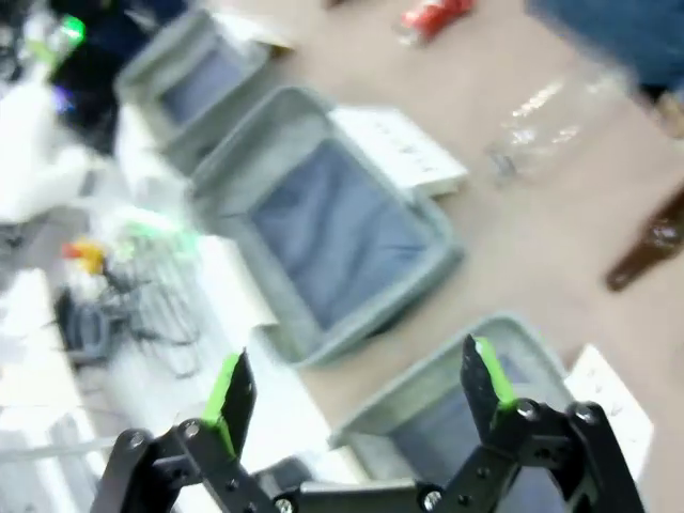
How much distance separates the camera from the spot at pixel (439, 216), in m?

about 0.346 meters

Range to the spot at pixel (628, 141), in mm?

about 379 millimeters

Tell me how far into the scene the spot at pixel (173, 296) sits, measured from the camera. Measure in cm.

about 74.1 centimeters

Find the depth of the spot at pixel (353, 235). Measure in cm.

about 47.3 centimeters

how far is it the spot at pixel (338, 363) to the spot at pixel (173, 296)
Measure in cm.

about 44.2 centimeters

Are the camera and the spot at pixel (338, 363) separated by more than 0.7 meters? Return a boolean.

false

